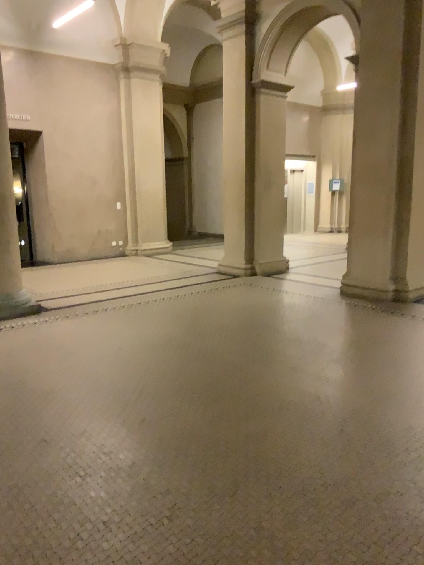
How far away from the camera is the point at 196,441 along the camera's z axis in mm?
2699

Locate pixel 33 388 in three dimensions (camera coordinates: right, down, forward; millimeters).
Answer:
(-1299, 819, 3432)

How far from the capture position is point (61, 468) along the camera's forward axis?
96.4 inches

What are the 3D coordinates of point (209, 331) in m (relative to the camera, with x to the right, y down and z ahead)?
(-0.01, 0.55, 4.76)

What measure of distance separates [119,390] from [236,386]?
2.79 feet

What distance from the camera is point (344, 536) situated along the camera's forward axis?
1.96m

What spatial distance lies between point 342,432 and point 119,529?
1393 mm

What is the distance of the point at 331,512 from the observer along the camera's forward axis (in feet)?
6.91

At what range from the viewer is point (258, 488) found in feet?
7.48

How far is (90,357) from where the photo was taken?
4051 millimetres

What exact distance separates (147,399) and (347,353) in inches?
71.2

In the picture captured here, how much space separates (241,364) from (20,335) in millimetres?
2262

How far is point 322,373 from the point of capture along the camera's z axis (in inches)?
144

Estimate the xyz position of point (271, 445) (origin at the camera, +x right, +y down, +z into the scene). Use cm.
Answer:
(34, 95, 264)

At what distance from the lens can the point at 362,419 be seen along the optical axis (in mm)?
2916

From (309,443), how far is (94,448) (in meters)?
1.20

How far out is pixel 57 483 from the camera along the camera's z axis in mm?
2322
